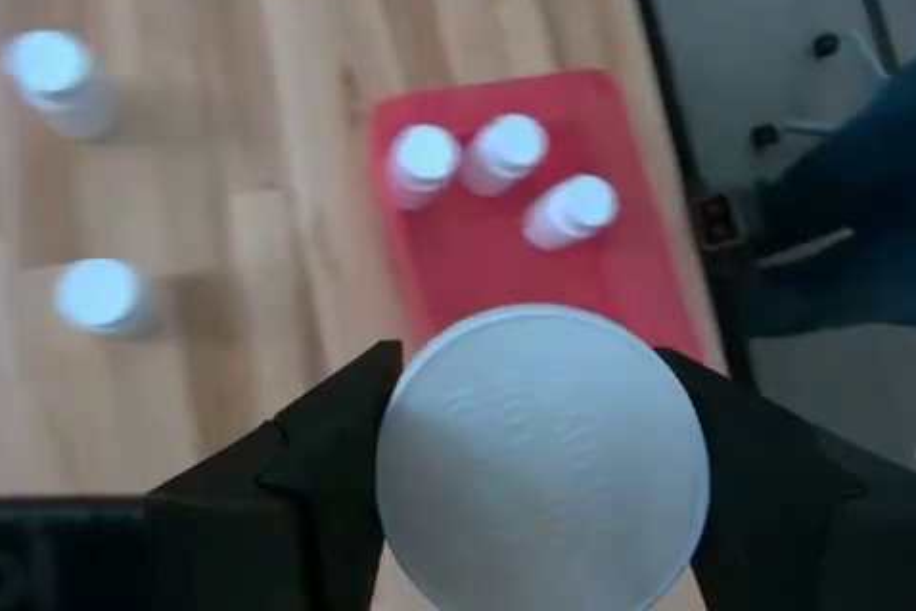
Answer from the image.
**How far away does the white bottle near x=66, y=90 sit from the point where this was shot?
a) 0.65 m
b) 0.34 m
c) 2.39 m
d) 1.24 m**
b

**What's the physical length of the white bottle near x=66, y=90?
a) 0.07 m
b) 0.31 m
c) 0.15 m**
a

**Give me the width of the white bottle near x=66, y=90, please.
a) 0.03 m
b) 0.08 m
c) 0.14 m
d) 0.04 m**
d

